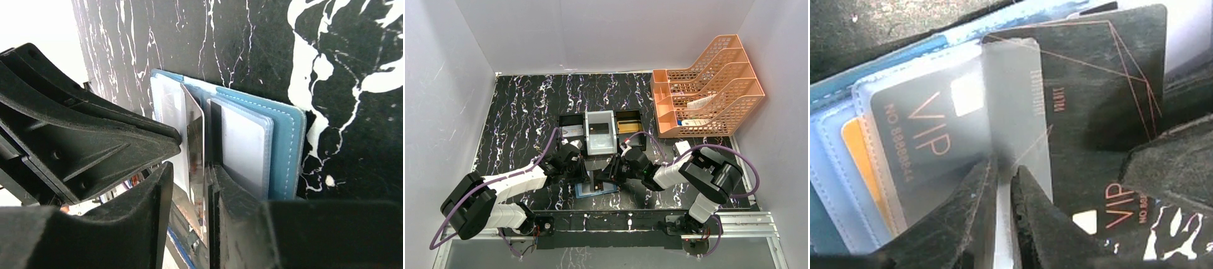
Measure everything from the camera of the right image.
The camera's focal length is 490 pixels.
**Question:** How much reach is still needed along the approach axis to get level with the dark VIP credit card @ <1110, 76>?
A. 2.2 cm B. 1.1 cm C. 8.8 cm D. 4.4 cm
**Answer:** A

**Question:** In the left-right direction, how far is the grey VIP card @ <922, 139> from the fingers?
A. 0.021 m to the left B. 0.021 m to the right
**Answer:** A

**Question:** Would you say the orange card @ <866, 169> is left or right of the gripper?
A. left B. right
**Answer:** A

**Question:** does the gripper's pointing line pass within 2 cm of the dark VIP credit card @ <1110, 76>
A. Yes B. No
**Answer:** B

